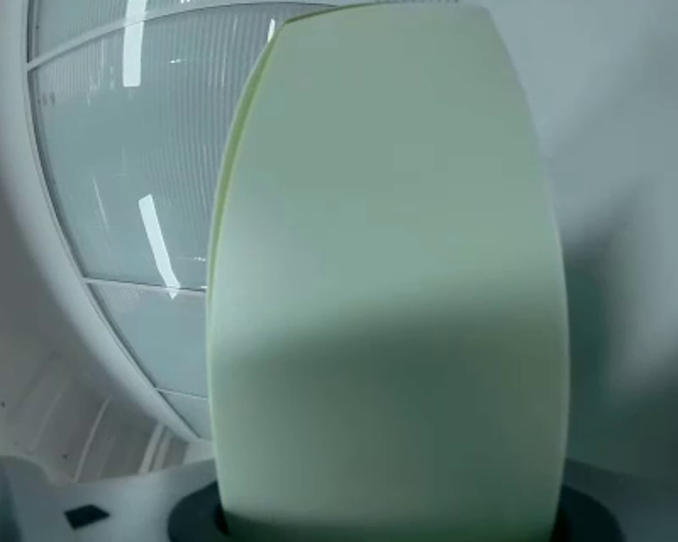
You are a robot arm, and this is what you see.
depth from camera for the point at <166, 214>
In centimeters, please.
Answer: 94.0 cm
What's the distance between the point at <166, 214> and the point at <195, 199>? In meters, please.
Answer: 0.157 m
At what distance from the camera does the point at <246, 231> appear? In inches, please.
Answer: 2.8 in
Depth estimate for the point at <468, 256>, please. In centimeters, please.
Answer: 5.9 cm
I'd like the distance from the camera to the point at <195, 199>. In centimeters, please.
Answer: 89.9 cm
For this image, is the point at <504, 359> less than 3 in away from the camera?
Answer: yes
